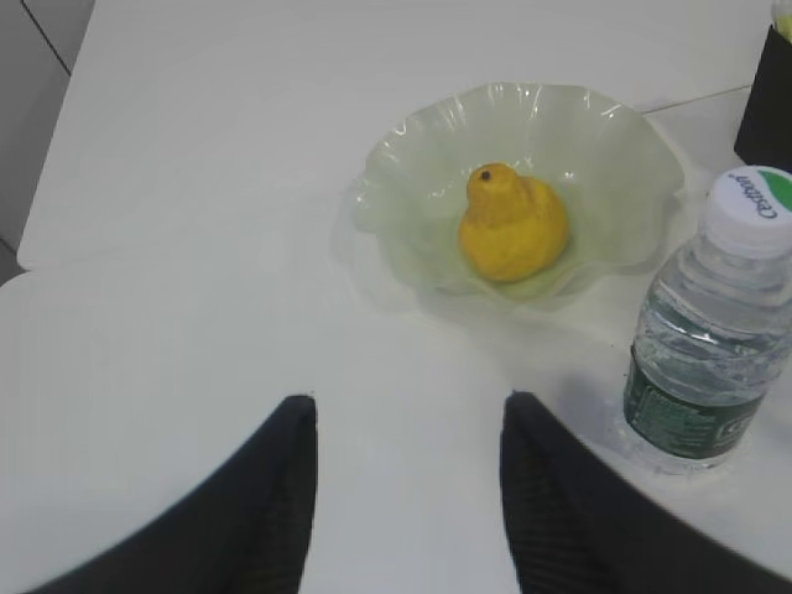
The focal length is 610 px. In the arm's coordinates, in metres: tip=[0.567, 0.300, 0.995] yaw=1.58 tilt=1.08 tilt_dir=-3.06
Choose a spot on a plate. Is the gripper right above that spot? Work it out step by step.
Plate: at (408, 162)
Going straight down, the gripper lands: below the image
Offset right in the image: about -0.023 m
Offset up in the image: about 0.326 m
Image right, in the arm's axes = (cos(yaw), sin(yaw)) = (cos(1.58), sin(1.58)) = (-0.009, 1.000)
Image up, in the arm's axes = (-sin(yaw), cos(yaw)) = (-1.000, -0.009)
Move = offset right * image right + offset up * image up = -0.023 * (-0.009, 1.000) + 0.326 * (-1.000, -0.009) = (-0.326, -0.026) m
Goal = tip + move = (0.567, 0.300) + (-0.326, -0.026) = (0.241, 0.274) m
Distance to move = sqrt((-0.326)^2 + (-0.026)^2) = 0.327 m
Lined up (within 0.02 m)? 0.327 >= 0.02, so no
